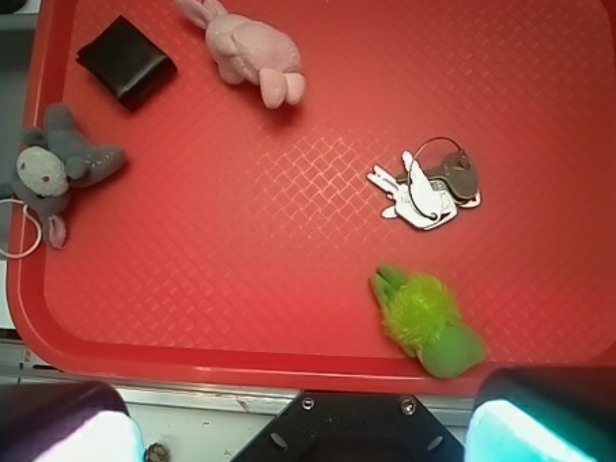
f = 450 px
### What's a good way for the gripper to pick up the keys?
Pinch the ring or the key heads gently from above so the bunch lifts together.

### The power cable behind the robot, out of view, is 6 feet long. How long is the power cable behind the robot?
6 feet

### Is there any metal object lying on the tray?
Yes, there is a metal object on the tray.

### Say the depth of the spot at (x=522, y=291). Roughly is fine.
Roughly 292 mm from the viewpoint.

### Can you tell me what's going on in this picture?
A red tray seen from above holds a bunch of keys, a small black item and pink, grey and green soft toys, with parts of a gripper at the bottom edge.

